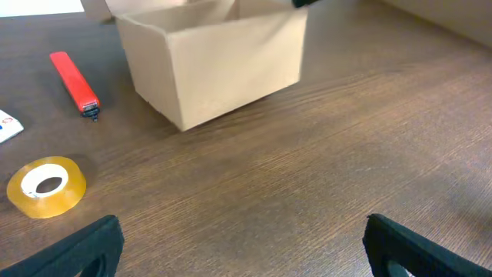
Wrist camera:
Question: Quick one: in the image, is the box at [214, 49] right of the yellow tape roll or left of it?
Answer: Right.

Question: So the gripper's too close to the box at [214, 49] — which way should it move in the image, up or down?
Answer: Down.

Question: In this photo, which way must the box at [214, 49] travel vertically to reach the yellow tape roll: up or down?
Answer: Down.

